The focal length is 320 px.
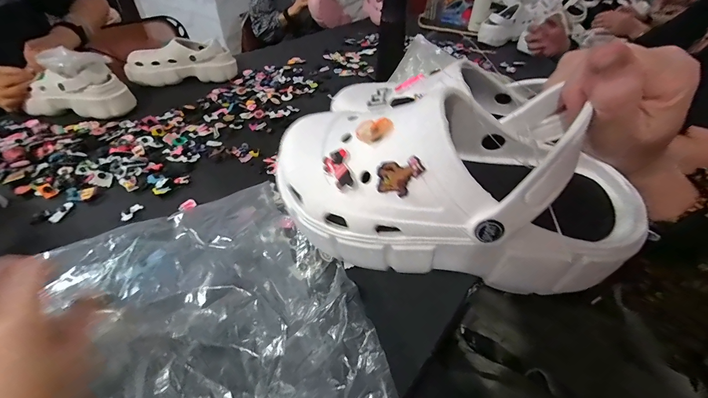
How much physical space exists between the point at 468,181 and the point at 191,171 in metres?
0.541

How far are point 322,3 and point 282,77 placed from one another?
25.23 inches

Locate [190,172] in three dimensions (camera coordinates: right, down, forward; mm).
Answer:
(-300, -48, 577)

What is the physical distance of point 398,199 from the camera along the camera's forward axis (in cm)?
19.7

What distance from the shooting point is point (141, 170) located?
573 millimetres

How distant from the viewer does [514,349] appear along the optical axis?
2.959ft

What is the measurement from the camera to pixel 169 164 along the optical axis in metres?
0.587

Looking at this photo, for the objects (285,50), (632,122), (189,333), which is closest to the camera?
(632,122)

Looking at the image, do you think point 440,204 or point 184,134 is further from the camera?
point 184,134

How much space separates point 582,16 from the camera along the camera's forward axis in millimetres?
1934

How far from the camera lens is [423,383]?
590 mm

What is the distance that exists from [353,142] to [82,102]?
76.6cm

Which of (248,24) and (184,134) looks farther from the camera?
(248,24)

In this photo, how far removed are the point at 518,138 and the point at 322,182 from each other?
5.48 inches

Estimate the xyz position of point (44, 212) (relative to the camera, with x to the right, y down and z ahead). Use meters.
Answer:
(-0.478, 0.021, 0.486)

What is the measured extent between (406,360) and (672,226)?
0.272 meters

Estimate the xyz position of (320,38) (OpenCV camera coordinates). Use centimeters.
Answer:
(-13.0, -62.2, 122.0)

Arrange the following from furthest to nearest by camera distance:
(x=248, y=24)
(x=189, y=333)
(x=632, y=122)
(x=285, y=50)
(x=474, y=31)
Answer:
(x=248, y=24) → (x=474, y=31) → (x=285, y=50) → (x=189, y=333) → (x=632, y=122)

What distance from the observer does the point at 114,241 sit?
0.294 metres

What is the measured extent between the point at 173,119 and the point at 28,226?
0.340 m

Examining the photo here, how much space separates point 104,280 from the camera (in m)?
0.254

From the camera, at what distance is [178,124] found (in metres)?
0.697

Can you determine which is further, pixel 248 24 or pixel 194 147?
pixel 248 24
